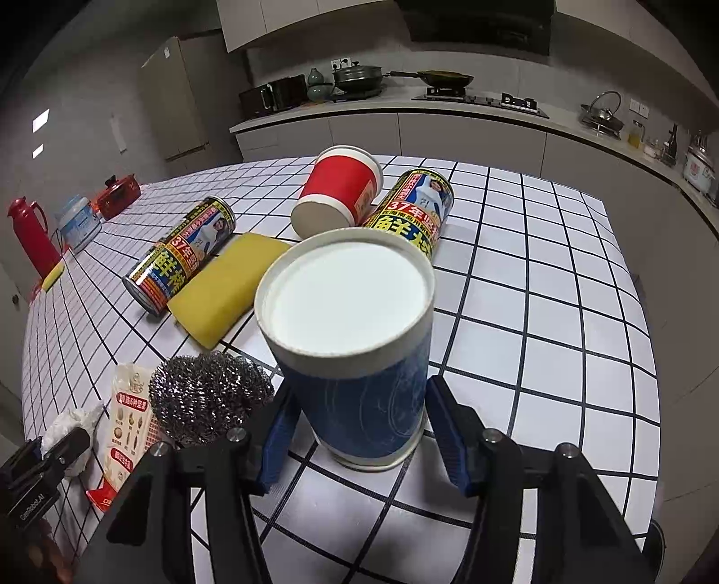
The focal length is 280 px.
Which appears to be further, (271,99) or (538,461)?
(271,99)

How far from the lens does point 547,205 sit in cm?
24.6

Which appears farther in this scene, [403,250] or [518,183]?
[518,183]

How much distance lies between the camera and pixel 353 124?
131.7 cm

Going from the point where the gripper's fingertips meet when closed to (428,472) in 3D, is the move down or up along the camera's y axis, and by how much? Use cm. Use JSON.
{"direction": "down", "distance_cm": 4.1}

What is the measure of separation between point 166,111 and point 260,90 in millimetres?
899

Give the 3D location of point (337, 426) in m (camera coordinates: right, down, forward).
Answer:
(-0.009, 0.041, 0.091)

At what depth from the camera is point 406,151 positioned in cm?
133.5

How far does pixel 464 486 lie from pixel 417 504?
5.7cm

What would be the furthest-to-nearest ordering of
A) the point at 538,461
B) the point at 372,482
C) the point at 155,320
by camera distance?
the point at 155,320 > the point at 372,482 > the point at 538,461

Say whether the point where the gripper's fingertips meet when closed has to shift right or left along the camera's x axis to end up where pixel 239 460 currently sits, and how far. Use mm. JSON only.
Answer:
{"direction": "left", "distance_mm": 38}

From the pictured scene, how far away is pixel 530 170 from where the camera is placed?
108.6 cm

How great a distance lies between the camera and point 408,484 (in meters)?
0.11

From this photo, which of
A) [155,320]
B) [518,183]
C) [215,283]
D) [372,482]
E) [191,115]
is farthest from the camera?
[191,115]

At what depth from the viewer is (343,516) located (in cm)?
10.3

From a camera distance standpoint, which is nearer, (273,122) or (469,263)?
(469,263)

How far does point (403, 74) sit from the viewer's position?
1.07 m

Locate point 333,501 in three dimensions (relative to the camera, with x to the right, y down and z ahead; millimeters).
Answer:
(-14, 92, 108)

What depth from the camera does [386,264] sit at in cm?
8.8

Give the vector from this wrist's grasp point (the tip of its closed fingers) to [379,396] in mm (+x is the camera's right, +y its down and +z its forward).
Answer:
(4, -11, -50)

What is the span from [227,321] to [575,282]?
0.883 ft

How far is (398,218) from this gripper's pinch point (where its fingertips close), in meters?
0.10

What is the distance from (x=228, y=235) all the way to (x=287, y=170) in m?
0.19

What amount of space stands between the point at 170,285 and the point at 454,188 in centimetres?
30.9

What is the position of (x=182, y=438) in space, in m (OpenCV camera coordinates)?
(-0.092, 0.066, 0.108)

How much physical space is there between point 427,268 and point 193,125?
2335mm

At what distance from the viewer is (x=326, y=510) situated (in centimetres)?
10.6
